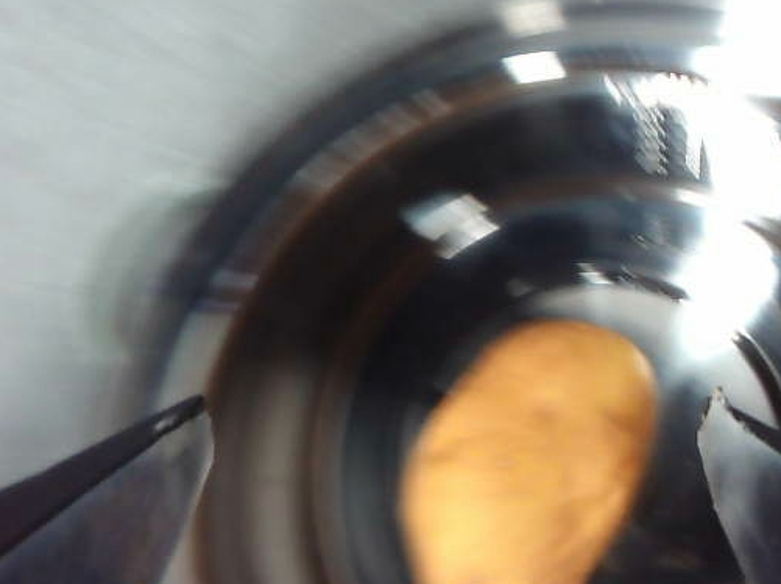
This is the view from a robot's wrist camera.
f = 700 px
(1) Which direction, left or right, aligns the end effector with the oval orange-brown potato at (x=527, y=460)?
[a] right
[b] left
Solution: a
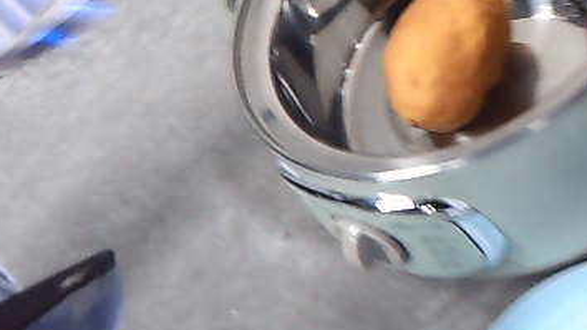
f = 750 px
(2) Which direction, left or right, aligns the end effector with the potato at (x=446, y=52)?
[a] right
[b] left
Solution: a
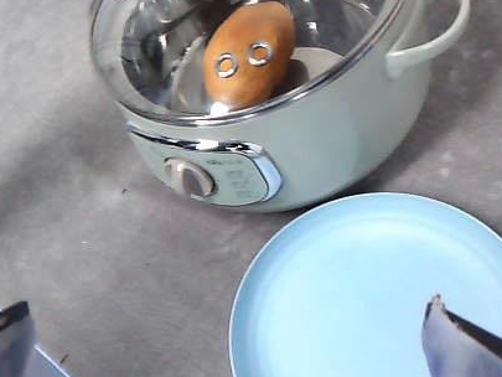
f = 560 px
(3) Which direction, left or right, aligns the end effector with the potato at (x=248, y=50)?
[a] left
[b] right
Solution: b
